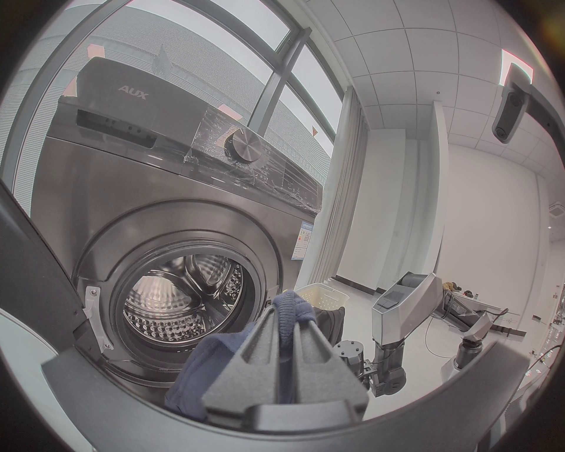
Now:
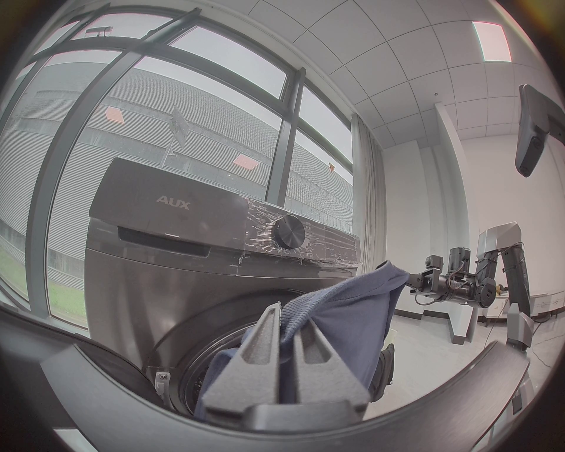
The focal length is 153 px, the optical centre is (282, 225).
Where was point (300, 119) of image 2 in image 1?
[292, 75]
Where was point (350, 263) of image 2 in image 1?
[309, 205]
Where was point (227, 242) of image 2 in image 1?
[176, 136]
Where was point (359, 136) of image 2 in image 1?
[350, 109]
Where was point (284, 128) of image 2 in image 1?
[272, 81]
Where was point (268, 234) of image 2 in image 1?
[222, 141]
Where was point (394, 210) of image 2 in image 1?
[367, 189]
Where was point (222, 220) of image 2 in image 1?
[176, 115]
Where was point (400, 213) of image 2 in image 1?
[372, 193]
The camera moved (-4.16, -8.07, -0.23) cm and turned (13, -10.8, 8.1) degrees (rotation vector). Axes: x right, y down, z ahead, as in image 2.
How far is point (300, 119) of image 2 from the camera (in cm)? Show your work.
Match in image 1: (292, 75)
Lens distortion: too large to triangulate
Depth by eye: about 138.4 cm
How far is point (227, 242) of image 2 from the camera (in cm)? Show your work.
Match in image 1: (176, 136)
Lens distortion: too large to triangulate
Depth by eye: about 20.2 cm
